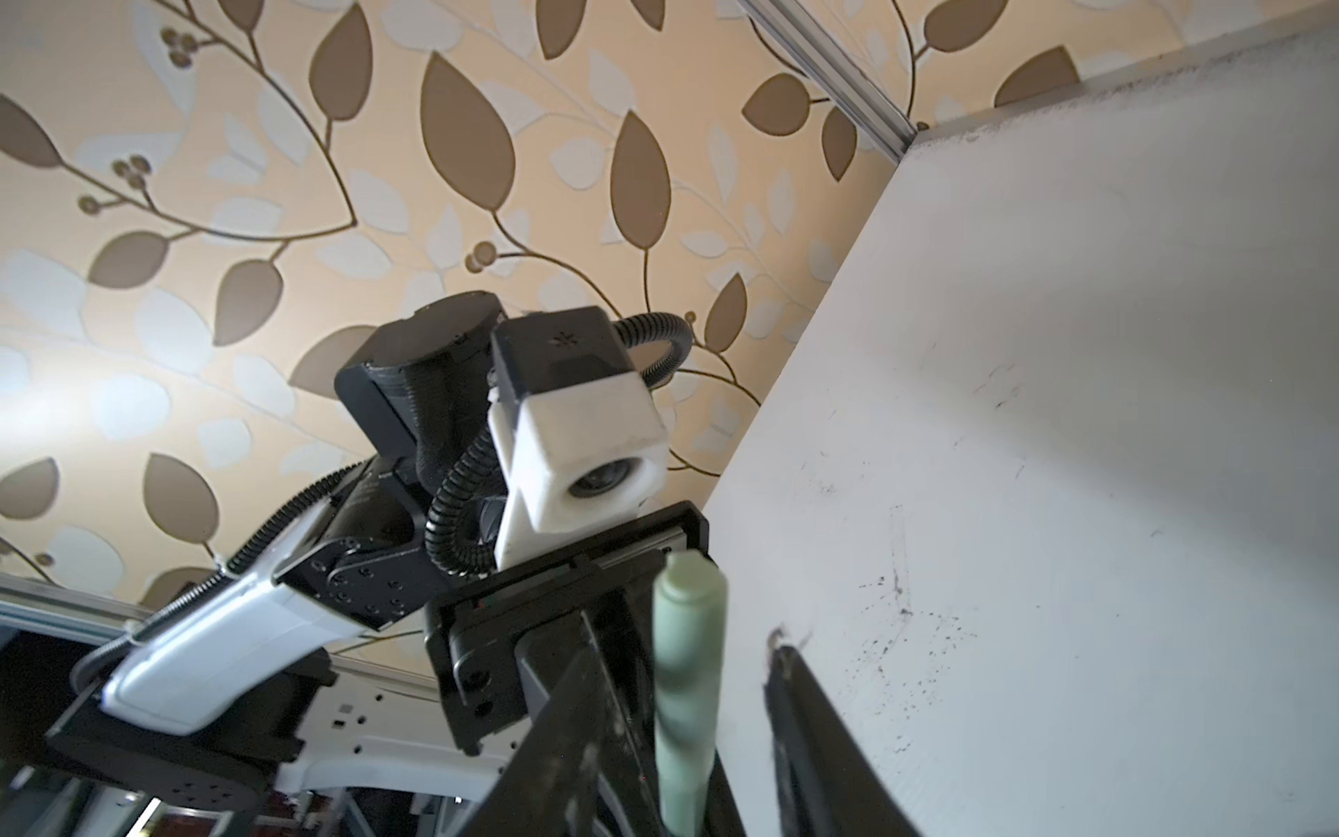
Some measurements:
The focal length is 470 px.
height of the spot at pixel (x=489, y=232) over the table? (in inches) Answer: 16.1 in
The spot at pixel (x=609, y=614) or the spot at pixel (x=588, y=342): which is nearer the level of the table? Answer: the spot at pixel (x=609, y=614)
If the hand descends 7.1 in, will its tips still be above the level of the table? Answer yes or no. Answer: yes
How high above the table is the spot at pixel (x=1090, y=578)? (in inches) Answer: 0.0 in
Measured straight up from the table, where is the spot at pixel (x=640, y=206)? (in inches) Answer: 10.3 in
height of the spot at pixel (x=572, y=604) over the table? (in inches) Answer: 11.3 in
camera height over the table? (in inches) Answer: 13.3 in
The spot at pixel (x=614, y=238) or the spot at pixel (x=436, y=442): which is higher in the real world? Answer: the spot at pixel (x=436, y=442)
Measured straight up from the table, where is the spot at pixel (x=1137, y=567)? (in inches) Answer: 0.0 in
